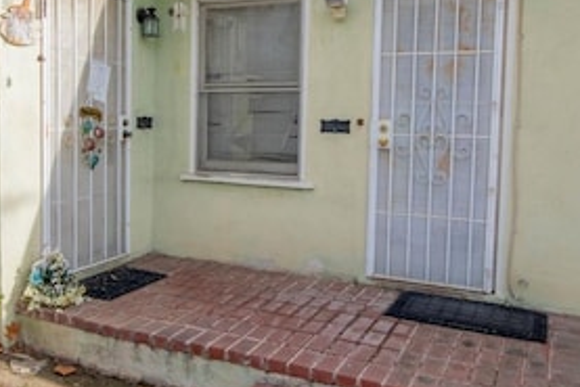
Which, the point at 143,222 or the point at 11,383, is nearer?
the point at 11,383

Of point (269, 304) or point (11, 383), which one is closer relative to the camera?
point (11, 383)

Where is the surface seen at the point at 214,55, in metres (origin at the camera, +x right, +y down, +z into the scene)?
(-0.69, -1.24, 5.02)

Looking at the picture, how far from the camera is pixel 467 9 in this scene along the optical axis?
4198mm

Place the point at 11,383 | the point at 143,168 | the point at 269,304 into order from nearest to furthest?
the point at 11,383 < the point at 269,304 < the point at 143,168

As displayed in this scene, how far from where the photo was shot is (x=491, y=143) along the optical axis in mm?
4257

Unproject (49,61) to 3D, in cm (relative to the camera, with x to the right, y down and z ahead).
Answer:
(-177, -97, 399)

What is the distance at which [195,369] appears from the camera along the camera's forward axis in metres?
3.50

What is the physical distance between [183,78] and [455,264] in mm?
2735

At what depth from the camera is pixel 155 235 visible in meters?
5.35

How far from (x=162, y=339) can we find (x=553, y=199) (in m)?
2.80

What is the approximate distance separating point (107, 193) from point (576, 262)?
357 cm

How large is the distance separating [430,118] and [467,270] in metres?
1.15

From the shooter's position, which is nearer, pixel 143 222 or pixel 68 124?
pixel 68 124

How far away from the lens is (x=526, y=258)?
431 centimetres

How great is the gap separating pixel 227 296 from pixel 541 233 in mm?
2266

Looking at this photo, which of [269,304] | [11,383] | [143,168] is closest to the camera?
[11,383]

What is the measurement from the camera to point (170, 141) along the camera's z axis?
204 inches

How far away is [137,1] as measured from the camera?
4791 mm

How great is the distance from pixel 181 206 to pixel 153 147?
1.98ft

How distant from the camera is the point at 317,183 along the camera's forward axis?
473 cm

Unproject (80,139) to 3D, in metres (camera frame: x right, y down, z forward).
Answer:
(-1.68, -0.44, 4.41)

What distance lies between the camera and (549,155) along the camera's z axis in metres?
4.15
